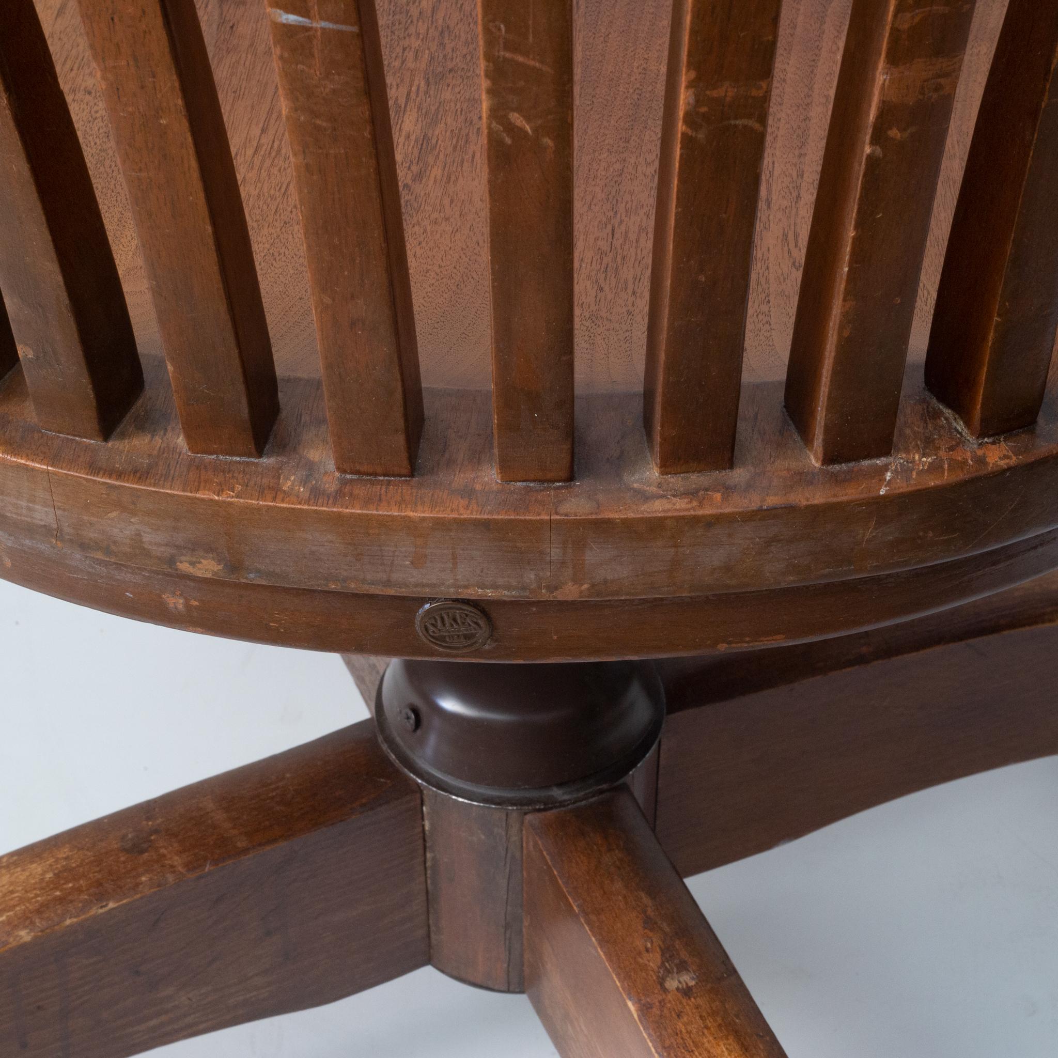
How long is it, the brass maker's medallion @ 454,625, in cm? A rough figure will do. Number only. 2
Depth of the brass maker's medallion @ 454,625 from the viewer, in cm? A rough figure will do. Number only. 54
